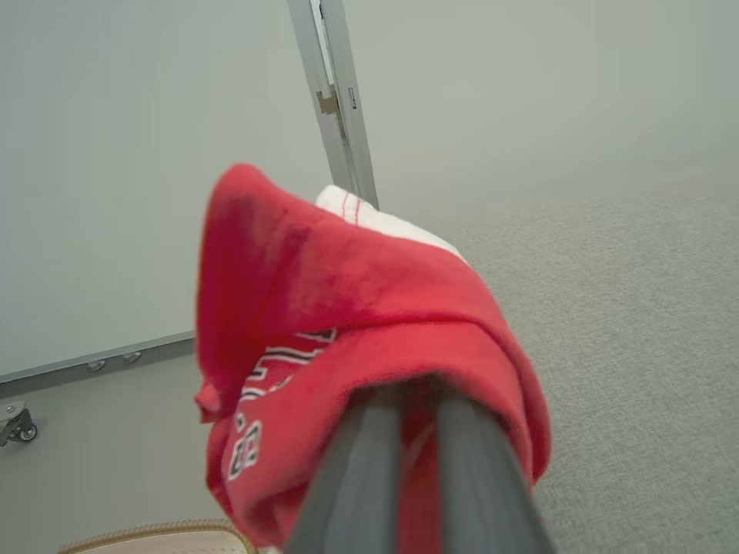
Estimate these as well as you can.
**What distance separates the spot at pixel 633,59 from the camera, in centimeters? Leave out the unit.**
67.7

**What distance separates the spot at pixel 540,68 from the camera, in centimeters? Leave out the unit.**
67.1

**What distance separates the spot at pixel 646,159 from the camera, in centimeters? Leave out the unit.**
79.1

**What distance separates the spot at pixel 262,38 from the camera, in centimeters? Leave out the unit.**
61.3

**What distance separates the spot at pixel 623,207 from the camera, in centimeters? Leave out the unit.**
41.5

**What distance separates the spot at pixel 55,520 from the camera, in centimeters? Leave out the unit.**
65.1

